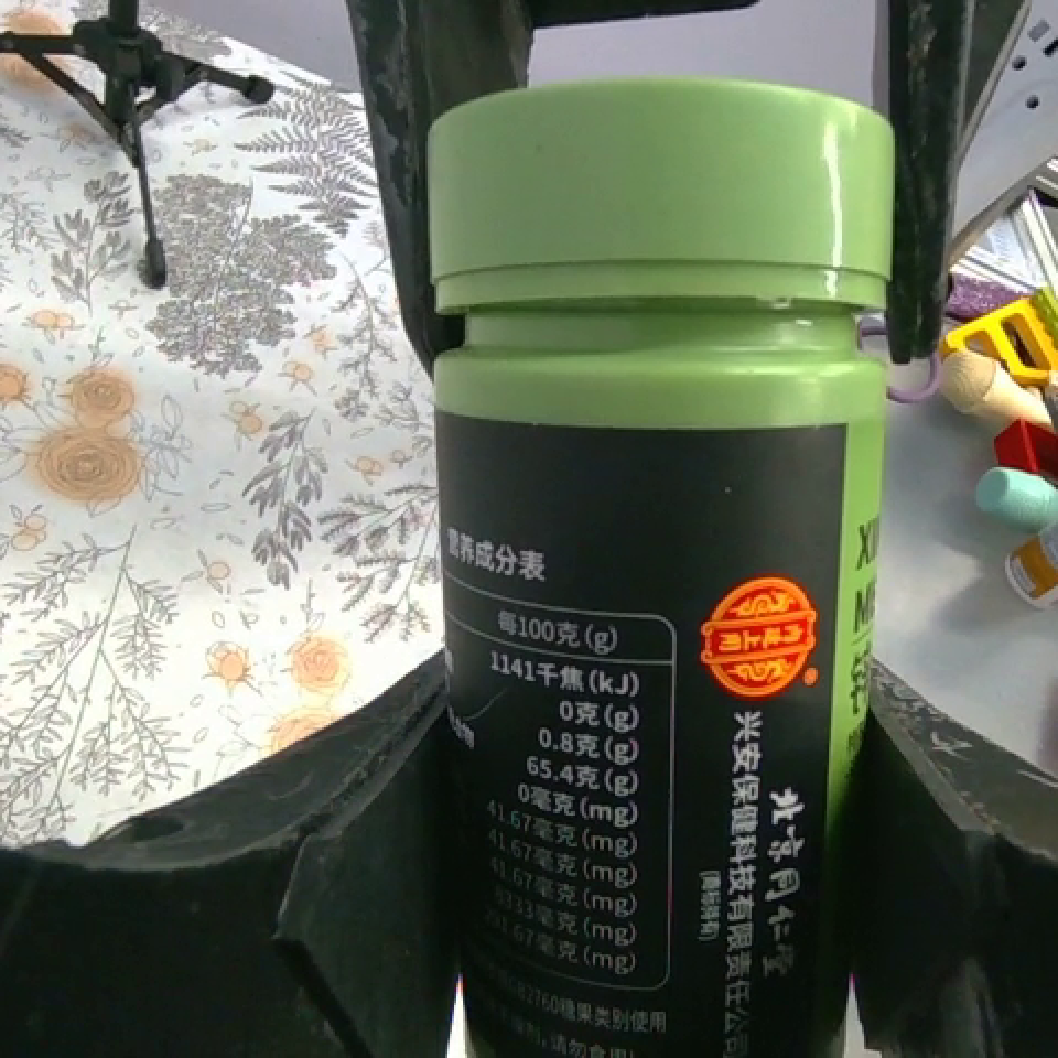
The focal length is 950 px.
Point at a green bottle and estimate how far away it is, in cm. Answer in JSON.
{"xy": [662, 210], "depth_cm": 8.3}
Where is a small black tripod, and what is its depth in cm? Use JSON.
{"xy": [111, 42], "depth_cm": 49.4}
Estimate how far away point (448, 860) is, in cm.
11.4
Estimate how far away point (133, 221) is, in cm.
52.1
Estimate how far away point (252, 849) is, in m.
0.064
